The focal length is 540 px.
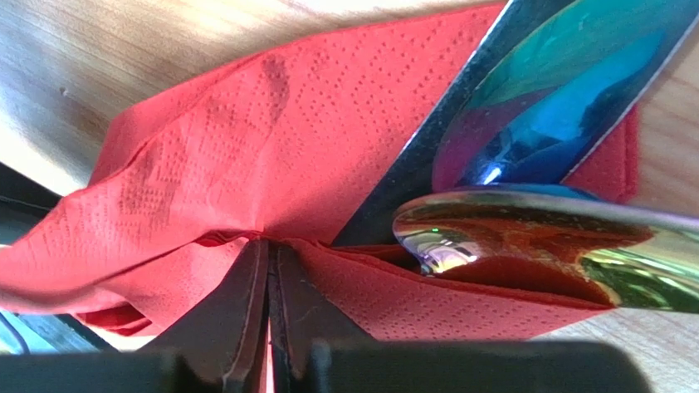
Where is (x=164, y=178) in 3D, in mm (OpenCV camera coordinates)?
(-43, -4, 121)

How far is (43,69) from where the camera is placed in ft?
0.500

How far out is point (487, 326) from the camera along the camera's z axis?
0.373 ft

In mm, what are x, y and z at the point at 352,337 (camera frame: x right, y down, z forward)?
(0, 21, 82)

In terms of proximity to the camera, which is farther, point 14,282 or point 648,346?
point 14,282

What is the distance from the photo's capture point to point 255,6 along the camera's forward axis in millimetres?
96

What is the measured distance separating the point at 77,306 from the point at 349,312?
0.091m

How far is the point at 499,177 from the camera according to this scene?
0.300 feet

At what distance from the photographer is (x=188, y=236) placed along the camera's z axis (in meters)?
0.136

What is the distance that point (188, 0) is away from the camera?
103 mm

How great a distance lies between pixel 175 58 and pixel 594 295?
9.6 cm

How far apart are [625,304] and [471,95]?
4.6cm

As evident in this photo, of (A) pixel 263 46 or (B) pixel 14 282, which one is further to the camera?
(B) pixel 14 282

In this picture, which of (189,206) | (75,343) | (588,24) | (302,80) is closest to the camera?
(588,24)

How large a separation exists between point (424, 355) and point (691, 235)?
0.211 ft

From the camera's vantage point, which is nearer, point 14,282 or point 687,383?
point 687,383

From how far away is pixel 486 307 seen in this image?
10.9cm

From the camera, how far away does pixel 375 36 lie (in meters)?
0.086

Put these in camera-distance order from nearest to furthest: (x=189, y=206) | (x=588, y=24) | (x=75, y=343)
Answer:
1. (x=588, y=24)
2. (x=189, y=206)
3. (x=75, y=343)

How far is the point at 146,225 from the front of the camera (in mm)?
131

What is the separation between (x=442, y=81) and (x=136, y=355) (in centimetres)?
6.7

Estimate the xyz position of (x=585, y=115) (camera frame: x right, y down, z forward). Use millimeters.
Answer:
(32, -11, 79)

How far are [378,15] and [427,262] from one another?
0.170 feet
